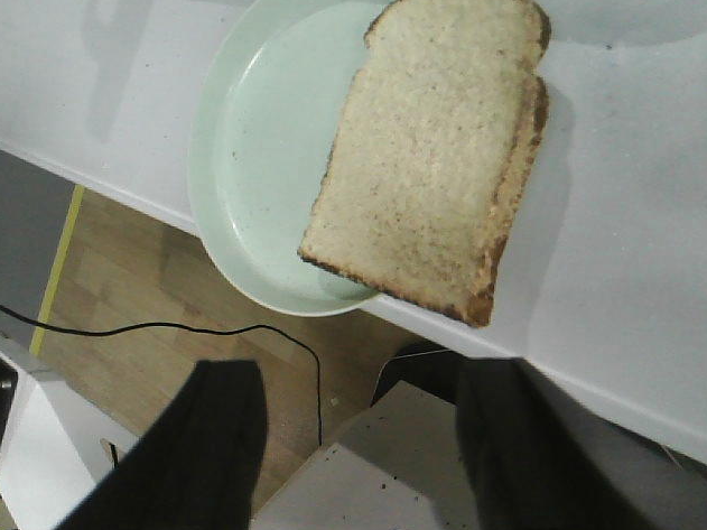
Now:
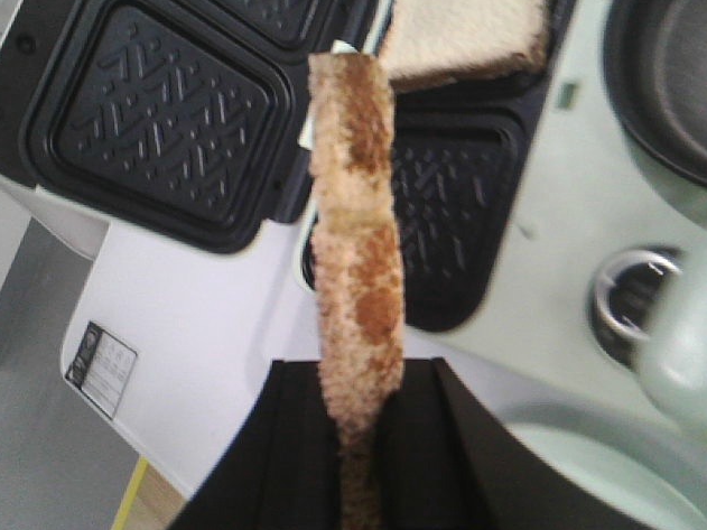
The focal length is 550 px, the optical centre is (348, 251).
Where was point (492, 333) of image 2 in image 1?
out of view
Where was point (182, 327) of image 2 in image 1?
[19, 19]
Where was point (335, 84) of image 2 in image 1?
moved
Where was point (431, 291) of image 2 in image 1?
out of view
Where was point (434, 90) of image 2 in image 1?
out of view
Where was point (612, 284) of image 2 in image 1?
out of view
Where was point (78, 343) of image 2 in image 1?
out of view
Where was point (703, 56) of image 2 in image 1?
out of view
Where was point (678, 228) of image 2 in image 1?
out of view
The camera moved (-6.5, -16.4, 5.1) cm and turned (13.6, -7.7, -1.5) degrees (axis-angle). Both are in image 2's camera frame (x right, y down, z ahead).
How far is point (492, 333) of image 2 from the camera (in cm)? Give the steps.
Same point in image 1: out of view, so can't triangulate
Depth ≈ 26.4 cm
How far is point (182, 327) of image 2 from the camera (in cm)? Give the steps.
Same point in image 1: (19, 19)
Lens distortion: small
Corrected for the turn = (19, 19) rotated by (-13.6, 7.7, 1.5) degrees = (134, 164)
Shift in y = 164 - 327 = -163 px
Pixels from centre = 164 - 251 = -87 px
Depth = (focal length × move down - pixels from centre × move ahead) / shift = (550 × (-16.4) - (-87) × 5.1) / (-163) = (-9020 - (-443.7)) / (-163) = -8576.3 / (-163) = 52.6 cm
